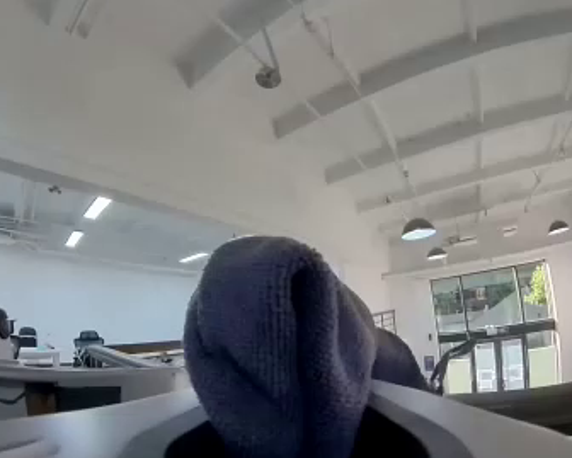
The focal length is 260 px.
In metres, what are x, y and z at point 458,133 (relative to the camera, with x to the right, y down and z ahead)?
(2.442, -1.431, 3.198)

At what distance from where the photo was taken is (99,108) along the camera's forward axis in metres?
1.72

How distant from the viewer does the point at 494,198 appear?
4.67 metres

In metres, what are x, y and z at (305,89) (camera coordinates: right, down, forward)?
(0.207, -1.616, 2.835)

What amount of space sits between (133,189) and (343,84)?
2.43 meters

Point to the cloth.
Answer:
[271,349]

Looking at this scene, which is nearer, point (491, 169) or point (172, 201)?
point (172, 201)

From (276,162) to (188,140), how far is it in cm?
136.1

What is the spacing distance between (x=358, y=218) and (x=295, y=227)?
2.49m

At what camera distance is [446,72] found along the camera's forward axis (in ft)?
8.05

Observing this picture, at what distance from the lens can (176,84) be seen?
2318 mm

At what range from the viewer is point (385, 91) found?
264.1cm

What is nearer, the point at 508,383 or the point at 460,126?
the point at 460,126

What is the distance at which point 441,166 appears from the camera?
13.297 feet

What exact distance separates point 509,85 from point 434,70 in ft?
4.17

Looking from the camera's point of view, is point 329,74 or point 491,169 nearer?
point 329,74

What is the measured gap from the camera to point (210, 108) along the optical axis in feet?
8.68

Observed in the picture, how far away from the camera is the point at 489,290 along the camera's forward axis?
17.780 ft
